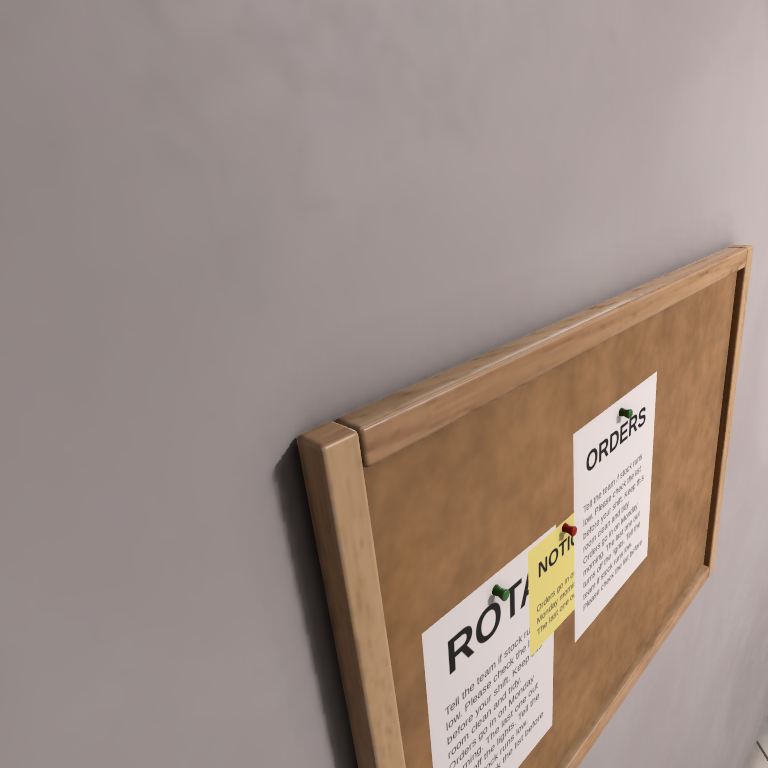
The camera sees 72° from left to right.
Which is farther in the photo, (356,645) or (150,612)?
(356,645)

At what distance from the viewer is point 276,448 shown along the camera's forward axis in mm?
237

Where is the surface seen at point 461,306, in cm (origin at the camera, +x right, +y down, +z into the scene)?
(4.5, -4.5, 30.5)

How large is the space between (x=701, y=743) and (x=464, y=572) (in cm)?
106.1

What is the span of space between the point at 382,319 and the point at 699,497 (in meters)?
0.579

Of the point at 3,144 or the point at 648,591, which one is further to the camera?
the point at 648,591

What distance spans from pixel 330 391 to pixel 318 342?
2.5 cm

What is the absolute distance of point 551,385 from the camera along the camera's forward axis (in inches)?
14.24

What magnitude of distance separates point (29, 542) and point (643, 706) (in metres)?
0.802

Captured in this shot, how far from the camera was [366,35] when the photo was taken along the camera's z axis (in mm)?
229

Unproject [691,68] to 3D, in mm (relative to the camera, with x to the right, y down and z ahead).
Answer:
(264, -271, 449)

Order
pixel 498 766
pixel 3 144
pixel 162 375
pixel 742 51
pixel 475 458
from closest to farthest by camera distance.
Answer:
pixel 3 144 < pixel 162 375 < pixel 475 458 < pixel 498 766 < pixel 742 51

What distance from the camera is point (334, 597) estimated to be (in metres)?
0.264

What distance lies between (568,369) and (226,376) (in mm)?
253

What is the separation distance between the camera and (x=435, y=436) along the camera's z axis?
28.8 centimetres

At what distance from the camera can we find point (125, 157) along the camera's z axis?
176 mm

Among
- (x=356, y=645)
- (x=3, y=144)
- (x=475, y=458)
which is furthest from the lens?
(x=475, y=458)

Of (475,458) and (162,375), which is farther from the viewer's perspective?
(475,458)

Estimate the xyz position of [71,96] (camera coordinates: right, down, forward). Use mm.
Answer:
(-97, -89, 163)

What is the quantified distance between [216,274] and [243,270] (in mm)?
12

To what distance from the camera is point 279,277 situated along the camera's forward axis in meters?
0.222

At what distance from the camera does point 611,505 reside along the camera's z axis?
467 mm

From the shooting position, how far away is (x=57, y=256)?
16.8 cm
